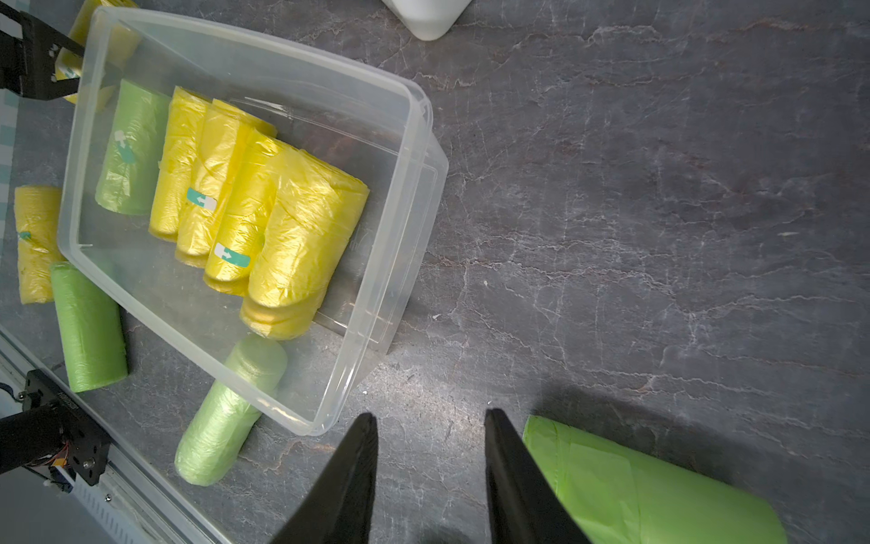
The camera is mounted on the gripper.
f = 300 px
Query: The box at (414, 156) within 50 millimeters of the fingers' ends? (yes/no)
Result: no
Query: Gripper vs the green roll at (659, 489) in the camera picture: move up or move down to point straight at it?
Result: down
Query: Robot, how far forward along the approach axis is the green roll at (659, 489) from your fingertips? A rough figure will do.
Result: 36 millimeters
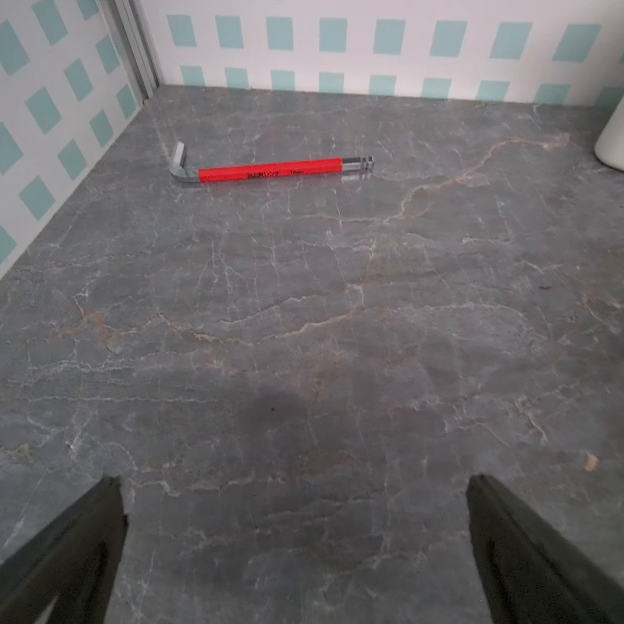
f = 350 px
Query: The red-sleeved L-shaped hex key at (268, 170) within 200 millimeters of the fingers' ends? (yes/no)
Result: no
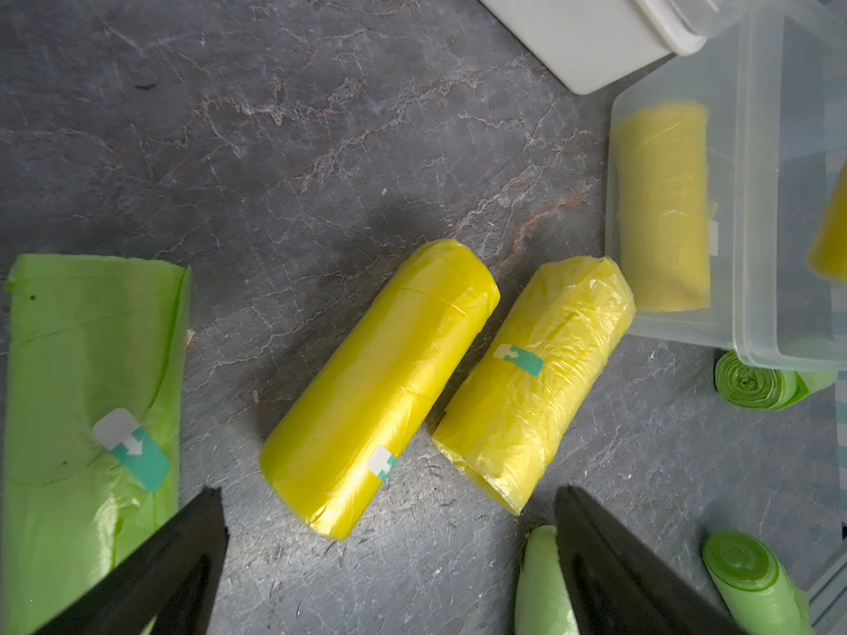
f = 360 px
Query: The yellow roll at (378, 387) within 39 millimeters of the fingers' ends? (yes/no)
Result: no
